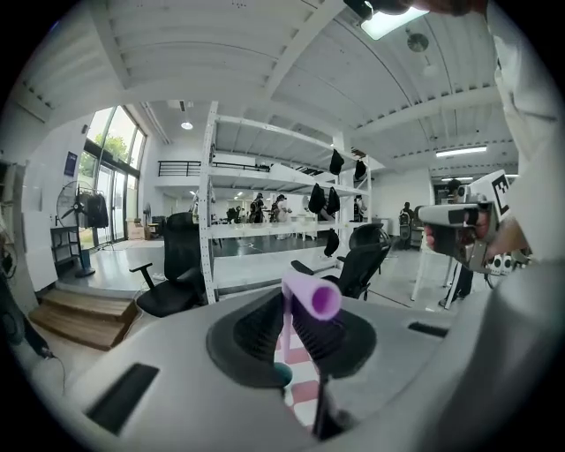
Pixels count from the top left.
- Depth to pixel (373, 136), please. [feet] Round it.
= 8
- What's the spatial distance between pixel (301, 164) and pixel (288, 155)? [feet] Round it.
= 1
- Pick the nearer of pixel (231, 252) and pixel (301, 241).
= pixel (231, 252)
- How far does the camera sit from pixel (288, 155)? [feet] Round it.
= 5
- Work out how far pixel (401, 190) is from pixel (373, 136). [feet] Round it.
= 9
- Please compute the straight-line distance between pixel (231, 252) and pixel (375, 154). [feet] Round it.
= 14
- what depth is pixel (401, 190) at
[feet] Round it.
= 13
